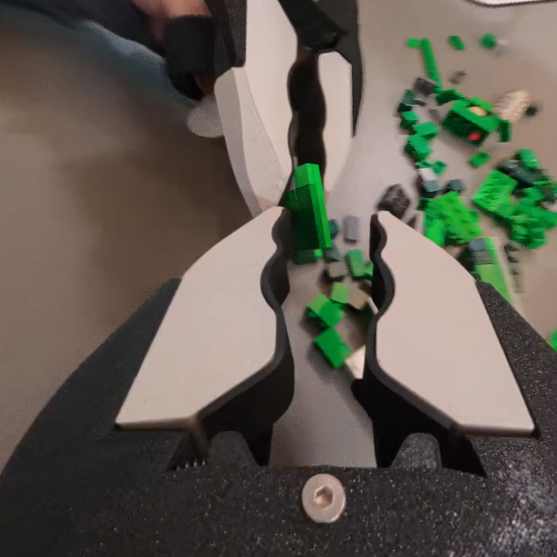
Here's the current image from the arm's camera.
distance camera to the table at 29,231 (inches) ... 7.6
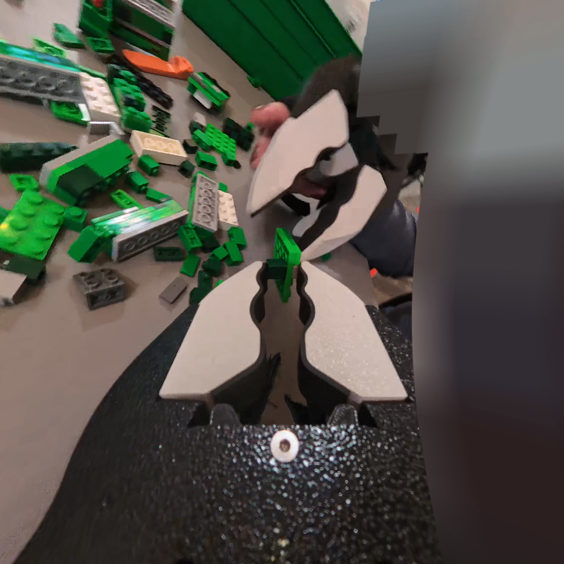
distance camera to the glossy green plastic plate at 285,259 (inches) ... 4.9
